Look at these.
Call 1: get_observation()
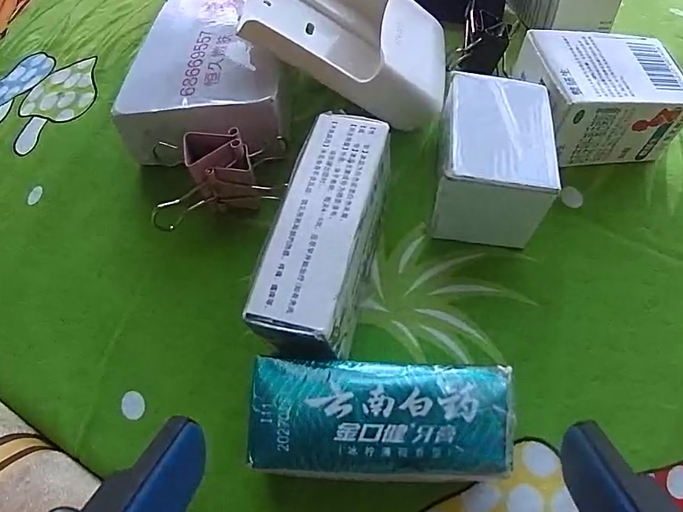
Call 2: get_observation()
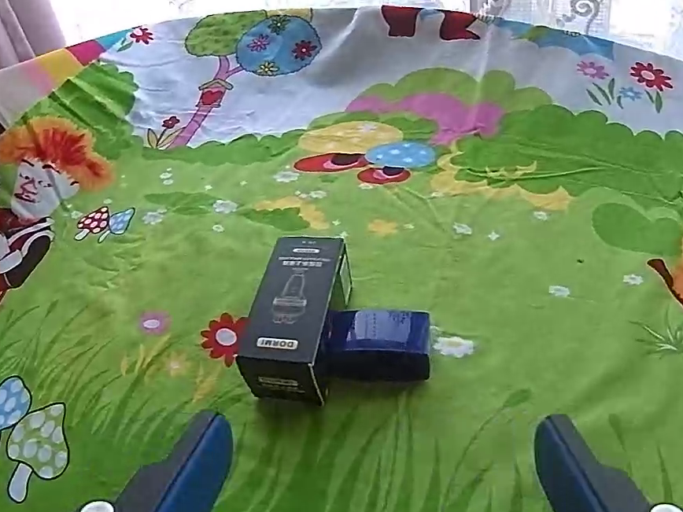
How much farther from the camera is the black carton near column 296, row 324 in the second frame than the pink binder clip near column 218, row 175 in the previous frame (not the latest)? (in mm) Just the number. 73
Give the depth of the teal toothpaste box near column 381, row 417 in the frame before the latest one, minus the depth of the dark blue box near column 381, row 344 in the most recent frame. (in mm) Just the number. -111
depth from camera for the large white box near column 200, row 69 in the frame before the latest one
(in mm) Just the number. 157
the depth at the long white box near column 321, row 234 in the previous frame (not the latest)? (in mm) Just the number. 132
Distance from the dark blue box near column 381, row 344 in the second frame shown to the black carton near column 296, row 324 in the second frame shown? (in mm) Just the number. 41
